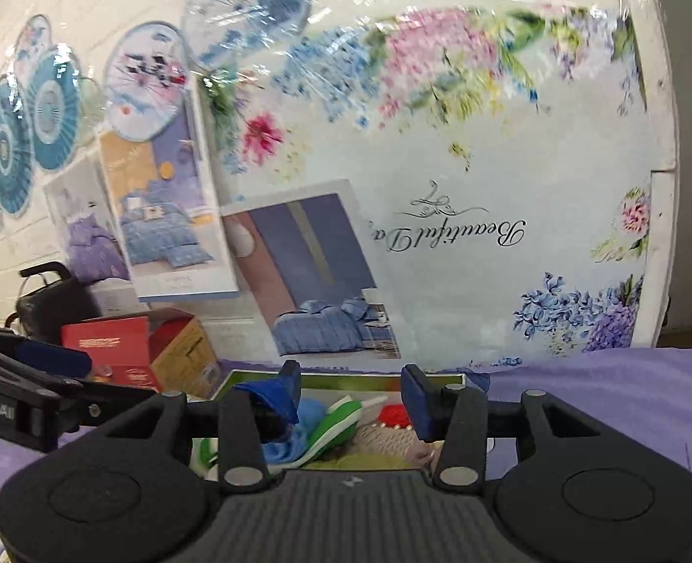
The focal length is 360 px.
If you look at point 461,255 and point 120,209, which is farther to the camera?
point 120,209

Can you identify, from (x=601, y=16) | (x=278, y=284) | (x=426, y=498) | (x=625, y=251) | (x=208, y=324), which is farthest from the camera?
(x=208, y=324)

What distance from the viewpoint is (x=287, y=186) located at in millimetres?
387

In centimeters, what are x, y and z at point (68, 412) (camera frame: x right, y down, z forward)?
(-10.5, 5.0, 10.3)

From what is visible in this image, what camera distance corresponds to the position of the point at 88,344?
0.447 m

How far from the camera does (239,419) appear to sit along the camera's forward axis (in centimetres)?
7.6

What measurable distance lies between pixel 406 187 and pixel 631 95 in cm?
26.0

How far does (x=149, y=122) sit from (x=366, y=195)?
0.987 feet

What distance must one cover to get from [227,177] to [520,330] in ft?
1.249

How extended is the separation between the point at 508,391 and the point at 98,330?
551 millimetres

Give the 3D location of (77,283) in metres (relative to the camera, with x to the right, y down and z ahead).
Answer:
(-0.487, 0.004, 0.536)

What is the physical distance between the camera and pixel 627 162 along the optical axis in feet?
0.897

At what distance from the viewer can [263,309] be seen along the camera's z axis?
1.578 ft

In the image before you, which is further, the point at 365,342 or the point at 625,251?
the point at 365,342

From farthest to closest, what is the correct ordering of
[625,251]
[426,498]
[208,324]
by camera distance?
[208,324], [625,251], [426,498]

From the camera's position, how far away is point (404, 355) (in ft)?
1.441

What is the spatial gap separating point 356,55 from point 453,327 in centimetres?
31.0

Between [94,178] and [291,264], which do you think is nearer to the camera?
[291,264]

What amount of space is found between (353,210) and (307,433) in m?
0.201

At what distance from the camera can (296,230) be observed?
1.251 ft

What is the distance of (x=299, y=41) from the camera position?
1.041 ft

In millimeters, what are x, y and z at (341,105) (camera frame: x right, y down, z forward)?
(-5, -172, 331)

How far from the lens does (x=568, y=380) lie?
353mm
